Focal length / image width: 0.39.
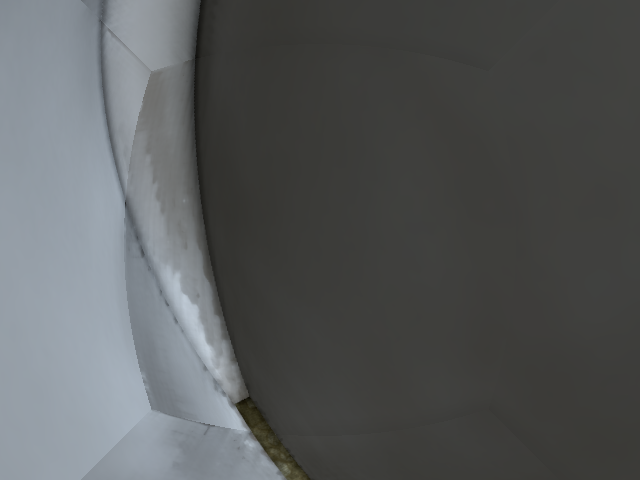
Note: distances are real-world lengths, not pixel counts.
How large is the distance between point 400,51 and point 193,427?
0.31m

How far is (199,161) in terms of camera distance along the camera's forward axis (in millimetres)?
339

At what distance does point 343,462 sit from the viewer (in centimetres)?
27.2

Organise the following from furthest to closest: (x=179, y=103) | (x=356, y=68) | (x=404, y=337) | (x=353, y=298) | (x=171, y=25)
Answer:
(x=179, y=103) → (x=171, y=25) → (x=353, y=298) → (x=404, y=337) → (x=356, y=68)

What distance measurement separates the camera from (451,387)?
0.284ft

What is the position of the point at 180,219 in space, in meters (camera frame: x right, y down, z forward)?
(-0.254, -0.037, 0.404)

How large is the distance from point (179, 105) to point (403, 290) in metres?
0.36

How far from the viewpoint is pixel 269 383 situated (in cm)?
46.3

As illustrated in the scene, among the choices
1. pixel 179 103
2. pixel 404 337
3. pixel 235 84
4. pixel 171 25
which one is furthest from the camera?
pixel 179 103

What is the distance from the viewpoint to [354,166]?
0.10 metres

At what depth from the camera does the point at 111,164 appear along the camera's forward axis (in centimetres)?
23.8

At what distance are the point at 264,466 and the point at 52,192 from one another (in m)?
0.86

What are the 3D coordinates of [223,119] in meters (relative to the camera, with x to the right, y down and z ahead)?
(-0.092, -0.114, 0.206)

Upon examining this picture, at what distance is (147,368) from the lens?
0.14m

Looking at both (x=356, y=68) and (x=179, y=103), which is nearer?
(x=356, y=68)

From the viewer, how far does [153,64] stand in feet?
0.71

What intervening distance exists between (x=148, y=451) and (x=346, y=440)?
22.6 centimetres

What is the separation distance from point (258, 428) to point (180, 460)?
5.841ft

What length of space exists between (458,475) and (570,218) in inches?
6.52

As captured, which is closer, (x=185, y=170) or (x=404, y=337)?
(x=404, y=337)

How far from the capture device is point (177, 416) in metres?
0.15

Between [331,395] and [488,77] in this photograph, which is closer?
[488,77]

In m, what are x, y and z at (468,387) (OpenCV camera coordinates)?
(0.062, 0.062, 0.079)
